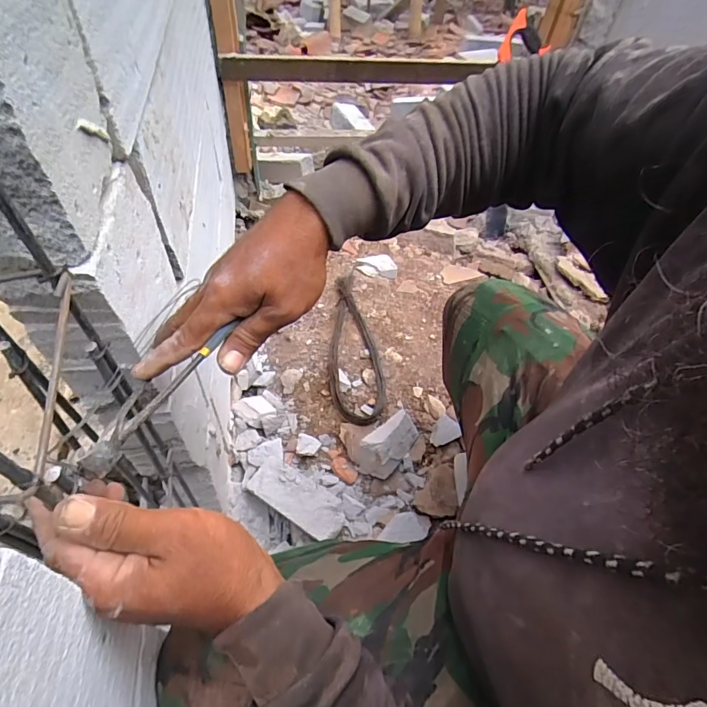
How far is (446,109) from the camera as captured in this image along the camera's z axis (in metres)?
0.352

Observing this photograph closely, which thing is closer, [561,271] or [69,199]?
[69,199]

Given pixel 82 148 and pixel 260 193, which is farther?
pixel 260 193

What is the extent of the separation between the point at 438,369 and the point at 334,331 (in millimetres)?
261

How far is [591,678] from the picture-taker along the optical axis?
0.200m

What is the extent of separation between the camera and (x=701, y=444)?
0.179 metres

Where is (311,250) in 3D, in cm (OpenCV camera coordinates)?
(-3.1, -7.7, 32.9)

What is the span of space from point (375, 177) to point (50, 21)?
21.8 cm

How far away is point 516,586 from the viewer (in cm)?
28.2

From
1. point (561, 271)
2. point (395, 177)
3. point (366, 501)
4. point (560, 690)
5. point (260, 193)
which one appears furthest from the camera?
point (260, 193)

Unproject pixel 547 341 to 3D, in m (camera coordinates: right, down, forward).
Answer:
(0.239, -0.015, 0.547)

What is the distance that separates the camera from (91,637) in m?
0.268

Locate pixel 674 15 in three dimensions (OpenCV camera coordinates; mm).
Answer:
(852, -898, 1180)

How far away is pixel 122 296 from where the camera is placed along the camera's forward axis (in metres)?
0.364

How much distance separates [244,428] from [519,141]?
2.493 ft

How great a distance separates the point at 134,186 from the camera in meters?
0.407

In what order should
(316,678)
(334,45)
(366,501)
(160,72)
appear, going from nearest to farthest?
(316,678)
(160,72)
(366,501)
(334,45)

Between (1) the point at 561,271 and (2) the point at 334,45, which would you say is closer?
(1) the point at 561,271

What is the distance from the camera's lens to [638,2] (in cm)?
114.1

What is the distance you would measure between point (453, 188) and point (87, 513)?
354 millimetres

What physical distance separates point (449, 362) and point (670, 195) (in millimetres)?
396

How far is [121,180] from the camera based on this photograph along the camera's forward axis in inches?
14.91

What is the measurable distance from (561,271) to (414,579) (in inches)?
43.21
